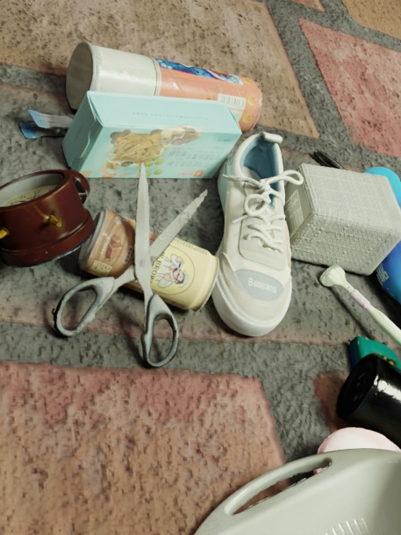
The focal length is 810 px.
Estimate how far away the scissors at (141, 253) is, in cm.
68.6
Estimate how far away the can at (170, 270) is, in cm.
72.5
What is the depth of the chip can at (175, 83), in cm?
90.2
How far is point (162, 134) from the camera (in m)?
0.806
